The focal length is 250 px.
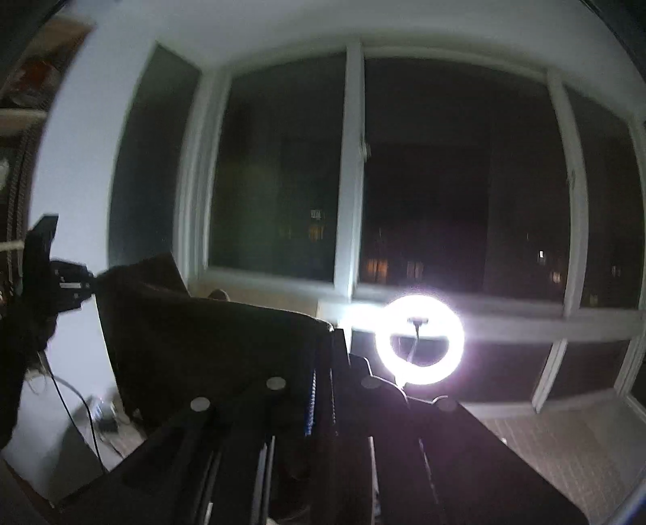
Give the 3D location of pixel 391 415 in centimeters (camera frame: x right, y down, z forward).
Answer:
(2.2, 4.6, 6.6)

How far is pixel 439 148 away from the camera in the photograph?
2.297 ft

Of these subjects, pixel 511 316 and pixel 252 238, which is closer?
pixel 511 316

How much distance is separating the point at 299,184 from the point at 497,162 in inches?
28.26

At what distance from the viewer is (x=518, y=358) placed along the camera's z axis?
0.67m

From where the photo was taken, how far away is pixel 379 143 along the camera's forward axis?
76.9 centimetres

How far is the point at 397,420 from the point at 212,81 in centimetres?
130.8

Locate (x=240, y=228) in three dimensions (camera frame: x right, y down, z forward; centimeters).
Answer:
(-32.5, -16.4, 95.3)

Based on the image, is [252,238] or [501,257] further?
[252,238]

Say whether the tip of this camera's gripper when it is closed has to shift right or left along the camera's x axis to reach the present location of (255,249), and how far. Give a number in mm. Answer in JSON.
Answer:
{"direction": "left", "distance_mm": 255}

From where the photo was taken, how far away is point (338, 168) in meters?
0.80

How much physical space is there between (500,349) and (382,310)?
1.615 ft

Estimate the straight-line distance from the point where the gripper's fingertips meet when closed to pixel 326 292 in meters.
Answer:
0.71

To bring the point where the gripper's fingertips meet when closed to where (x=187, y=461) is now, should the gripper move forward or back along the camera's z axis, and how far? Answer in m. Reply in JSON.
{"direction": "back", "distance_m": 0.085}

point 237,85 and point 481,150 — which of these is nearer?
point 481,150

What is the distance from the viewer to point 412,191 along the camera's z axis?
2.470 ft

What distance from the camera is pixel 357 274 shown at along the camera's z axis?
0.84 meters

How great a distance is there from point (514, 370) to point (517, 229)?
20.88 inches

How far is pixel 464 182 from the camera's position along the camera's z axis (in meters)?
0.69

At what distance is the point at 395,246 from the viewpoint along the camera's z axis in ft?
2.61

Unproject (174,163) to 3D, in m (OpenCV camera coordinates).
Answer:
(-0.619, -0.448, 0.843)

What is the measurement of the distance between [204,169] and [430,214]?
3.017 feet

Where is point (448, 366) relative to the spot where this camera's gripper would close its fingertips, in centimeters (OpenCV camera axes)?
(36.6, 24.4, 47.7)

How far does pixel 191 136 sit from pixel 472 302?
4.205ft

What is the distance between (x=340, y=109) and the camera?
2.509ft
